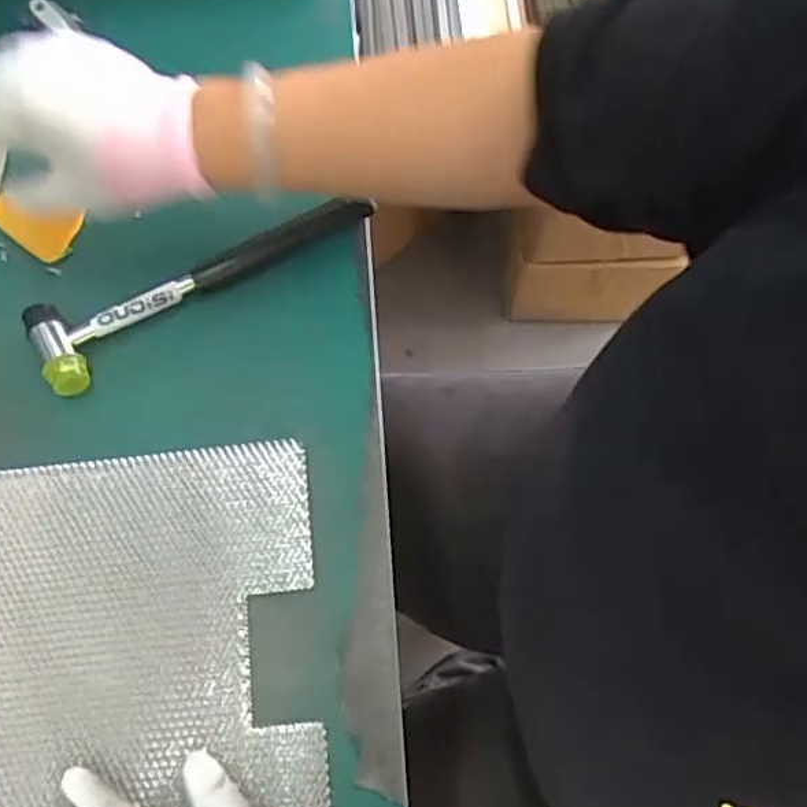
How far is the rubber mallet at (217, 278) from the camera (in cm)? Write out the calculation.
Opposite edges: (26, 336), (371, 213)
Real size ≈ 24.8 cm
Apparent size = √((371 − 26)² + (336 − 213)²) = 366 px
Focal length ≈ 760 px
Depth = focal length × real size ÷ apparent size = 760 × 24.8 ÷ 366 = 51.5 cm
